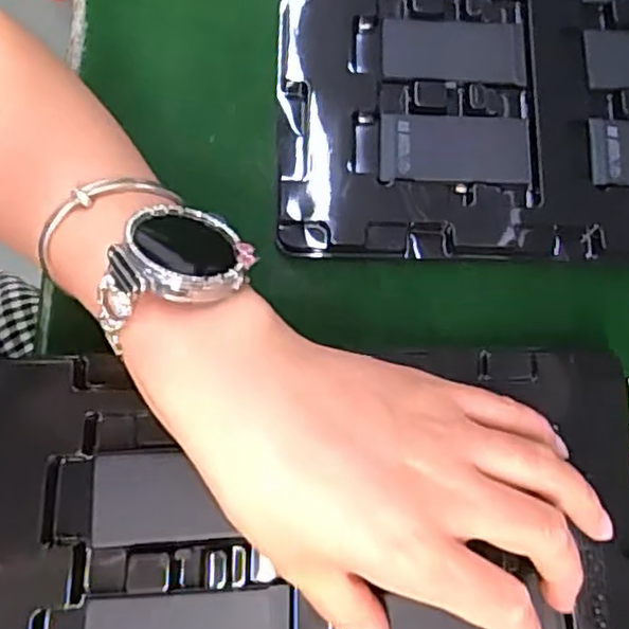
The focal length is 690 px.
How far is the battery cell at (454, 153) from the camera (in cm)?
35.4
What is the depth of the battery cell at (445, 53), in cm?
36.9
